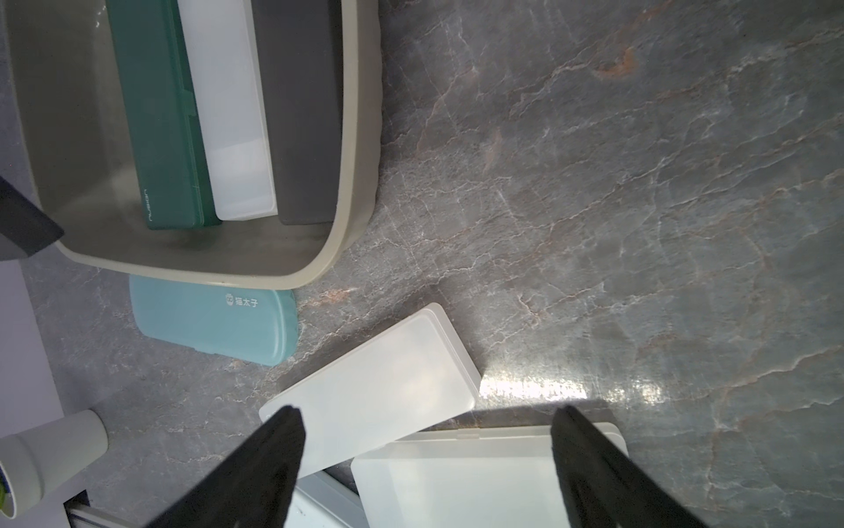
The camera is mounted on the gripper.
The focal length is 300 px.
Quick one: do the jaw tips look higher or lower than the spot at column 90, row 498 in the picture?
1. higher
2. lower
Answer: 1.
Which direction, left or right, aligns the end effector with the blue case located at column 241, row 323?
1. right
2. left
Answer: 2.
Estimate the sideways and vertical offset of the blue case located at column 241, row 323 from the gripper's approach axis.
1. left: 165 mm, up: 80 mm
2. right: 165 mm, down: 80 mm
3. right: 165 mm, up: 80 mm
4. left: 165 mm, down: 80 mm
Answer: 4.
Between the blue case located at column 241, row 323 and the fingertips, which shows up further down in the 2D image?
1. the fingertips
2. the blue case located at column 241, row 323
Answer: 1.
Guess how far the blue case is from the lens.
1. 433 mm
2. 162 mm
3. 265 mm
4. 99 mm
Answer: 3.
